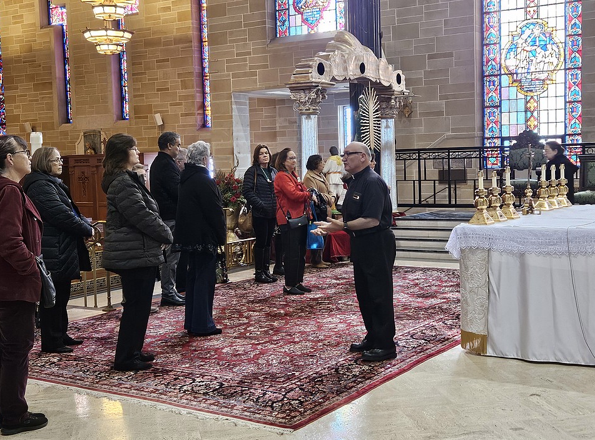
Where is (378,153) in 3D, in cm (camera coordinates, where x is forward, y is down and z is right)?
(1047, -99, 121)

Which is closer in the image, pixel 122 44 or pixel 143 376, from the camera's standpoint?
pixel 143 376

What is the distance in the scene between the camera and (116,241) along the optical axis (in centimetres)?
422

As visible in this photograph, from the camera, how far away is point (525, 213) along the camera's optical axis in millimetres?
5393

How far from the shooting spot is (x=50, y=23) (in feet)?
56.3

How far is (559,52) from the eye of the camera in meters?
12.2

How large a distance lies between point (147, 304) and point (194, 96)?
11.3 metres

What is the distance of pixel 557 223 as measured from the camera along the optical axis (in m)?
4.56

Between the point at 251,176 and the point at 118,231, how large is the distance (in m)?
3.10

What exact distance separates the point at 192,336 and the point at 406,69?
9433 mm

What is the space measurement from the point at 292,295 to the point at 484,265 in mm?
2591

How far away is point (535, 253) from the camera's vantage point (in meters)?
4.36

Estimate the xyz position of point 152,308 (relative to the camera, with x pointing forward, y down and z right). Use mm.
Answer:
(6198, 782, -1287)

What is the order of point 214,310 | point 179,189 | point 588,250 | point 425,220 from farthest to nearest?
point 425,220 > point 214,310 > point 179,189 > point 588,250

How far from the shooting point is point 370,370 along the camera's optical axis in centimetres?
430

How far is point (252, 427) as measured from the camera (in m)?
3.41

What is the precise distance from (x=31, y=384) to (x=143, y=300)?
0.82 m

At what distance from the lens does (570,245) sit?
424 centimetres

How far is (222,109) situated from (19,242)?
11376 millimetres

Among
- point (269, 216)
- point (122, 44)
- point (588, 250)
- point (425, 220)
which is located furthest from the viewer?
point (122, 44)

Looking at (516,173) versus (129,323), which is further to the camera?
(516,173)

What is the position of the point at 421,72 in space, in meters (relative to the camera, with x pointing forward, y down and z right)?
(13.21, -2.79, 2.34)

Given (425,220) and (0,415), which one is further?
(425,220)
